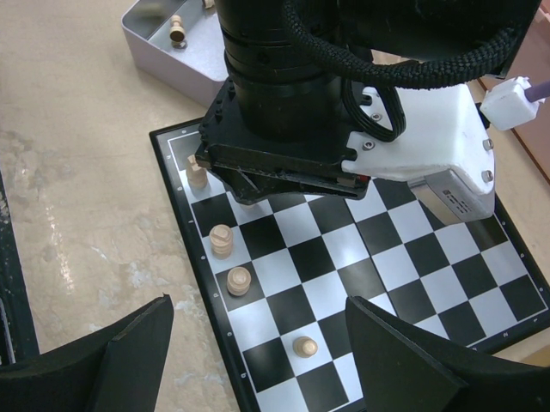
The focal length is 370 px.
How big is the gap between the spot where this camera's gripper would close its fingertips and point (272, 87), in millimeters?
92

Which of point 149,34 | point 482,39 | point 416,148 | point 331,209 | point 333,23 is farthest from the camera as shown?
point 149,34

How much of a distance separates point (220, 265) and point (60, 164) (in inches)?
6.88

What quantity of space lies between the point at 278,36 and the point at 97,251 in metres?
0.247

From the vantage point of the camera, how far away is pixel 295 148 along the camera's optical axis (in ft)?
0.628

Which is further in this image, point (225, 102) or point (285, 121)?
point (225, 102)

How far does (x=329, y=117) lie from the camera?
18.6 cm

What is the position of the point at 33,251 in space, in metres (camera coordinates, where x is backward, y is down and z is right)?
(-0.304, 0.038, -0.202)

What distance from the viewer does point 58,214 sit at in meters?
0.316

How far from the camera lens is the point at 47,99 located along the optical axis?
350mm

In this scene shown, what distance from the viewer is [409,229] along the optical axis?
0.330 meters

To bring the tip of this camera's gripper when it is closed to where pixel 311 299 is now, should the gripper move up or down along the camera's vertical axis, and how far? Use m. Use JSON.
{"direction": "down", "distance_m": 0.038}

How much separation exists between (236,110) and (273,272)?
144 millimetres

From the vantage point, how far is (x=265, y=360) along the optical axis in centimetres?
28.2

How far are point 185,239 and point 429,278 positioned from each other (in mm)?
208

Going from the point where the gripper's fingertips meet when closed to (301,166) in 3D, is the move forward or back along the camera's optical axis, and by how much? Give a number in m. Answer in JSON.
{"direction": "forward", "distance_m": 0.048}

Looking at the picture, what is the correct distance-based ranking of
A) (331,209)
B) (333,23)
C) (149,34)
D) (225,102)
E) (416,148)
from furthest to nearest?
(149,34), (331,209), (225,102), (416,148), (333,23)

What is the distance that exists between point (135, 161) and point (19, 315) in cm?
15.7

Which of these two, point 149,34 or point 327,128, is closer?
point 327,128

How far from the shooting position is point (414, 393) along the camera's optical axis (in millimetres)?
82

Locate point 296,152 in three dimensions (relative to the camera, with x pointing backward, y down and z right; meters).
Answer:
(-0.190, -0.027, 0.011)

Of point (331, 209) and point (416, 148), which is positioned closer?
point (416, 148)

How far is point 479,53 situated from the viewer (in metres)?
0.103

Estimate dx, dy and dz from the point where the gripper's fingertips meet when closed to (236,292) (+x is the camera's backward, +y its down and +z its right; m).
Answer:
(-0.141, 0.029, -0.023)

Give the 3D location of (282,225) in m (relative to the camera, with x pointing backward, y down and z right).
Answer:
(-0.318, 0.017, 0.006)

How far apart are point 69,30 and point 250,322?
0.344 metres

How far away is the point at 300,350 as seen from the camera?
28.2 cm
